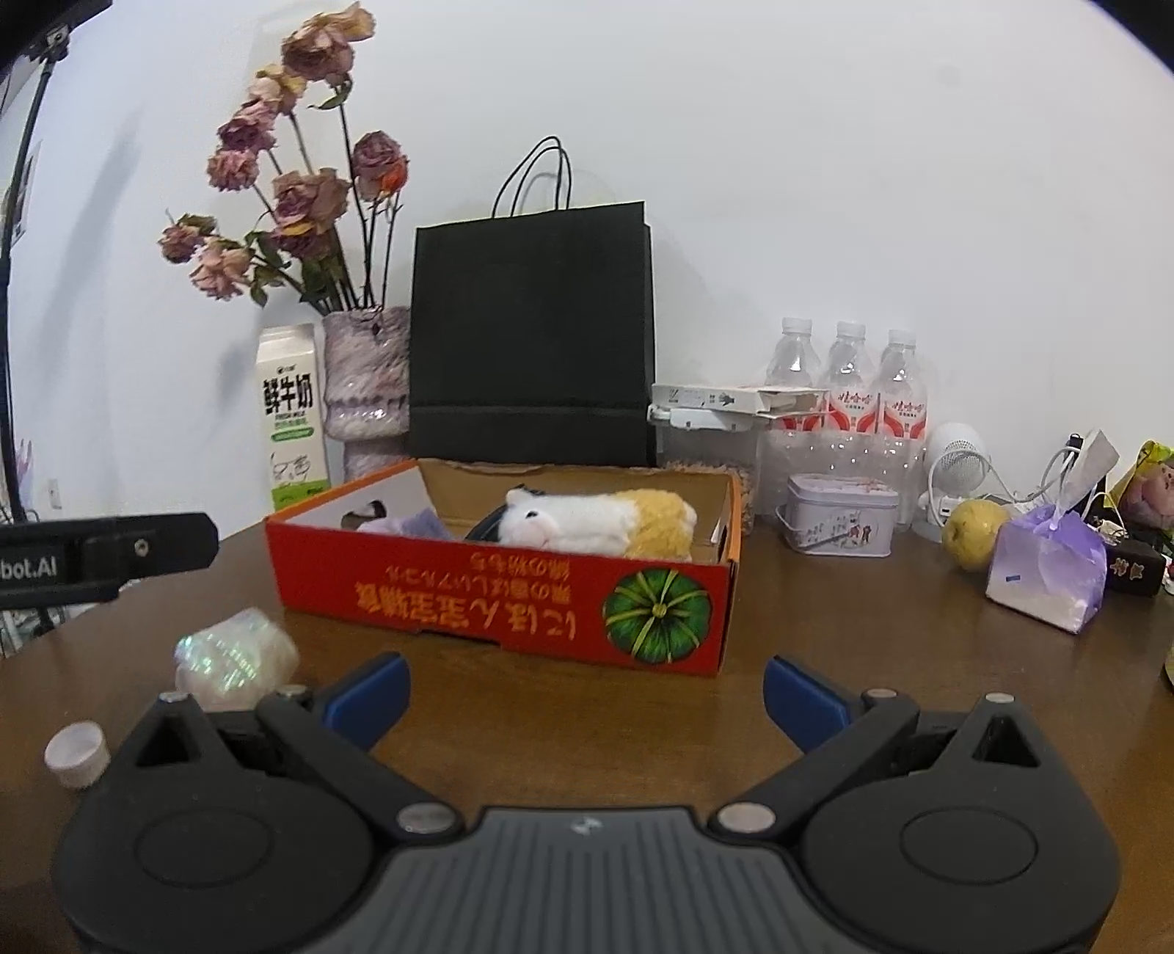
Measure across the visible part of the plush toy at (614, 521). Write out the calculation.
Real size: about 11.7 cm
Opposite edges: (502, 516), (694, 526)
Size in the image = sqrt((694 - 502)^2 + (526 - 516)^2) = 192 px
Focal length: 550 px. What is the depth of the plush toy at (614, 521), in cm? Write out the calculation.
Distance from the camera = focal length * real size / size in the image = 550 * 11.7 / 192 = 33.5 cm
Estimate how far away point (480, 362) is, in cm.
53.3
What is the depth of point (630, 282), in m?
0.47
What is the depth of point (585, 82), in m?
0.51
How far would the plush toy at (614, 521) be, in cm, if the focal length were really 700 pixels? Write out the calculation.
Distance from the camera = focal length * real size / size in the image = 700 * 11.7 / 192 = 42.7 cm
